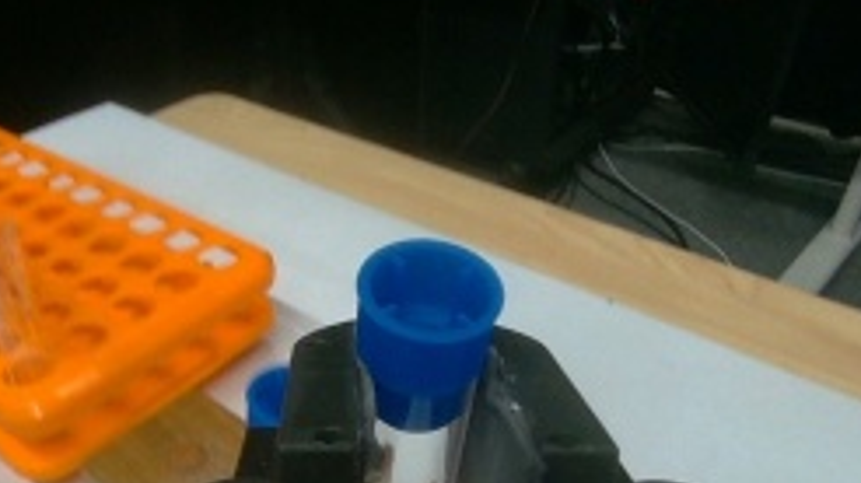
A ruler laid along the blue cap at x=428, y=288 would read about 2.1cm.
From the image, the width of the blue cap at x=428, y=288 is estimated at 1.4cm.
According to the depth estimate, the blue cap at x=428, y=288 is 8.6cm from the camera.
